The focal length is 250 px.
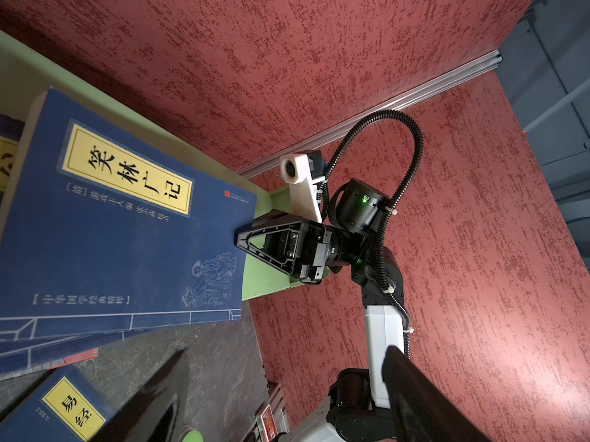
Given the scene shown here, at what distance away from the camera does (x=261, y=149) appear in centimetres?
84.8

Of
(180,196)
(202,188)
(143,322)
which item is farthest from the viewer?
(202,188)

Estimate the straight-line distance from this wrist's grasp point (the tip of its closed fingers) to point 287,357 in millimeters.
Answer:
884

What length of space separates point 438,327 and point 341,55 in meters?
0.738

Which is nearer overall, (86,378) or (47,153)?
(47,153)

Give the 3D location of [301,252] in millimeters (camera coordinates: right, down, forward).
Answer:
(8, 36, 305)

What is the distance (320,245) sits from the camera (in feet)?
0.976

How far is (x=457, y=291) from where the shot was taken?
0.740 m

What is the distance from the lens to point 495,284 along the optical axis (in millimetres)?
714

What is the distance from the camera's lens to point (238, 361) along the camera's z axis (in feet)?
2.355

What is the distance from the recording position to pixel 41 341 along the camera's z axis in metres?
0.127

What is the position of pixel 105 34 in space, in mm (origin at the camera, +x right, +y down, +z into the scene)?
(-281, -258, 356)

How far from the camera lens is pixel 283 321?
35.19 inches

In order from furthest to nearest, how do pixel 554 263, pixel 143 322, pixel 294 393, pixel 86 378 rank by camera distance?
pixel 294 393
pixel 554 263
pixel 86 378
pixel 143 322

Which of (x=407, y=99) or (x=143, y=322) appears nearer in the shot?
(x=143, y=322)

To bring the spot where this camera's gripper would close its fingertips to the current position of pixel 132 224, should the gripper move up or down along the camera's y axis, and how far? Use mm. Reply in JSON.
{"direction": "up", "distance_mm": 47}

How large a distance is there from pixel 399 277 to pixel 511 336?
1.957ft

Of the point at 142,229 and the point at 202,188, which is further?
the point at 202,188

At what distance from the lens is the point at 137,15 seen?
1.130ft

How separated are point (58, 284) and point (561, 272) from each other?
0.990 m

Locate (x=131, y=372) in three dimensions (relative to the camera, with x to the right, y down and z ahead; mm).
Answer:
(-291, 253, 435)

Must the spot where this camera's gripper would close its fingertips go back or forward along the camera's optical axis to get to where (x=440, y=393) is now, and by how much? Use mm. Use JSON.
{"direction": "back", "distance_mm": 23}

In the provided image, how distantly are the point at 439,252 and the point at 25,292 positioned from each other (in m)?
0.857

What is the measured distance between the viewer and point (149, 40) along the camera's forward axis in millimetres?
382

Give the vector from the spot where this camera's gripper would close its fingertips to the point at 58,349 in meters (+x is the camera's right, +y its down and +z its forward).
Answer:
(-0.128, 0.017, 0.038)

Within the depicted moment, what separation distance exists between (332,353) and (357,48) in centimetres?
81.8

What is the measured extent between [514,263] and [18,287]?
3.106ft
